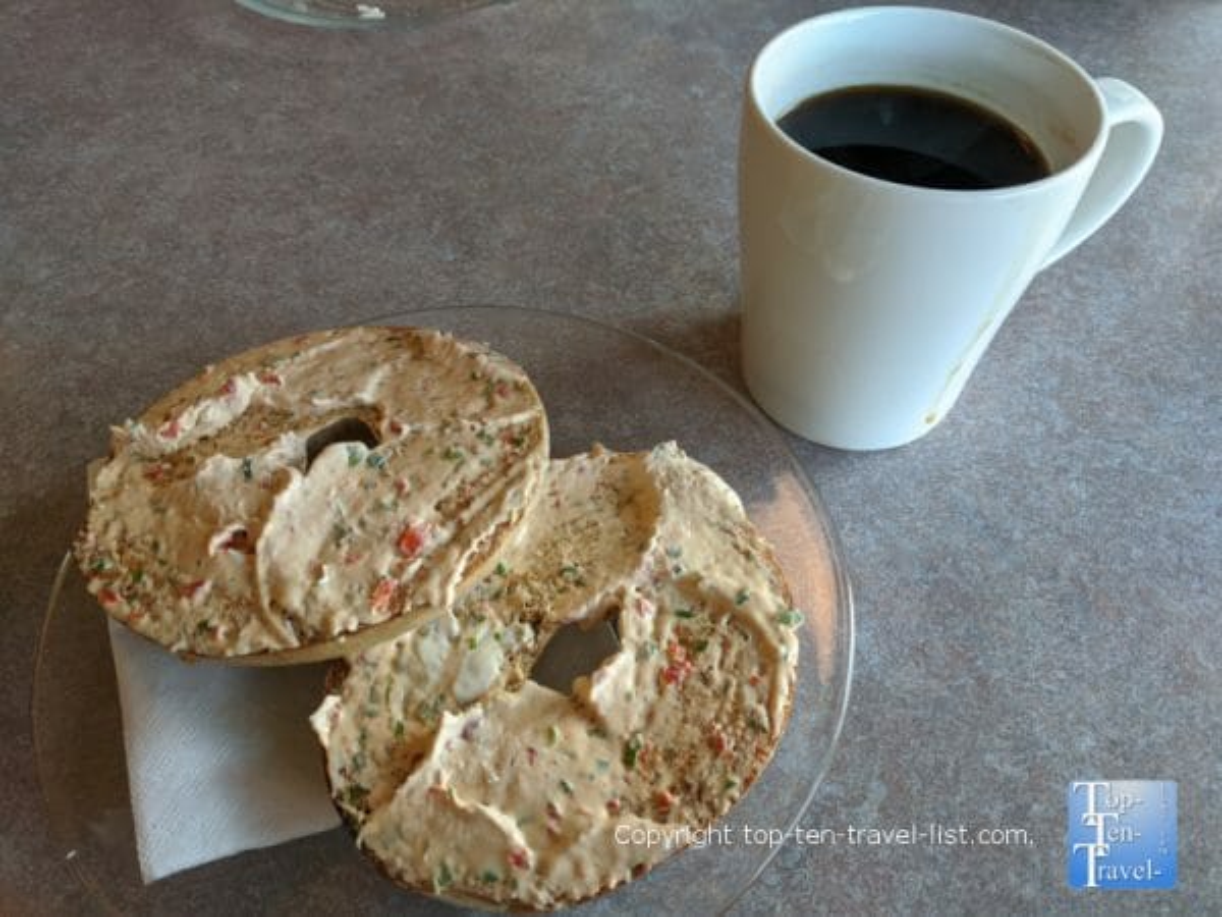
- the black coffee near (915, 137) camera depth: 41.0 cm.
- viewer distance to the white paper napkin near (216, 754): 37.4 cm.
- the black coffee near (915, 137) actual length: 6.8 cm.
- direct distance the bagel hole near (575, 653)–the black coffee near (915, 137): 15.5 cm.
